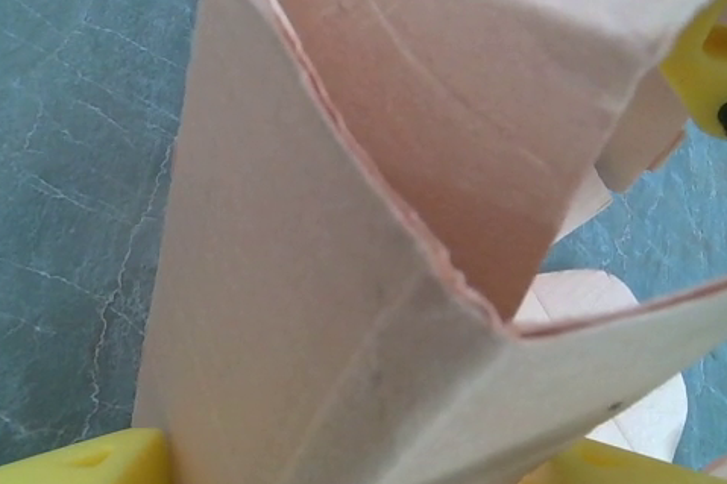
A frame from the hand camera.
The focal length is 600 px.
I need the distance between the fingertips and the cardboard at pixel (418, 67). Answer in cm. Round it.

7 cm

